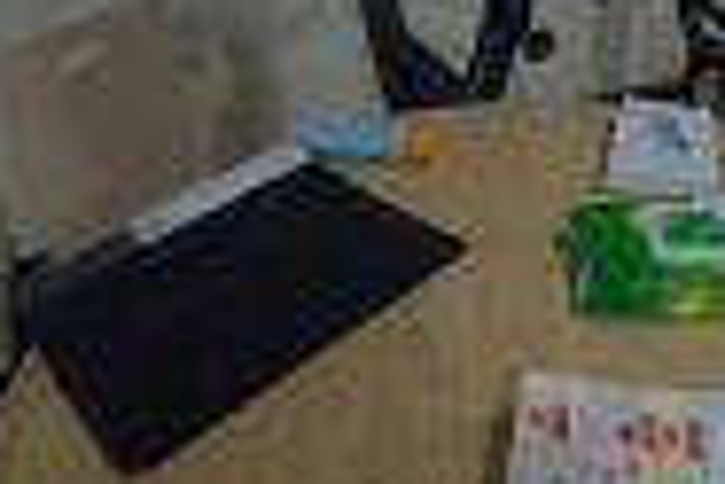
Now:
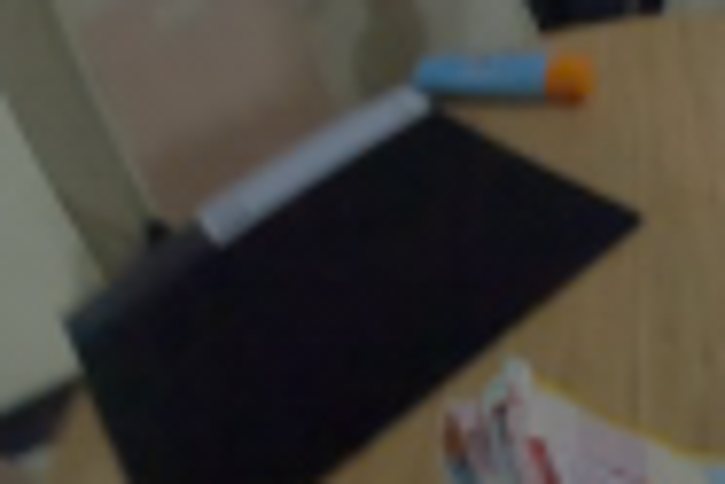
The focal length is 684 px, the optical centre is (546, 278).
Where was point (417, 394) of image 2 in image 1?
[306, 353]
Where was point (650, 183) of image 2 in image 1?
[477, 223]
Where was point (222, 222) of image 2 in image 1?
[147, 229]
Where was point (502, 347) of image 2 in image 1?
[367, 326]
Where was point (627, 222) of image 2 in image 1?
[459, 248]
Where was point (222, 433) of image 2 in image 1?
[157, 378]
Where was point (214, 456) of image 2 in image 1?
[151, 393]
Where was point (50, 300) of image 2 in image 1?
out of view
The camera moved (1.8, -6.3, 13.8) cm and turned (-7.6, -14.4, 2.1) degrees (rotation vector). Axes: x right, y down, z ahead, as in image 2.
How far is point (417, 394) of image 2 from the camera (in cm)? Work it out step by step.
In image 1: (306, 353)
Lens distortion: too large to triangulate
Depth by eye ≈ 32.9 cm
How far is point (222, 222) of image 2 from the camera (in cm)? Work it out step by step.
In image 1: (147, 229)
Lens distortion: too large to triangulate
Depth by eye ≈ 43.7 cm
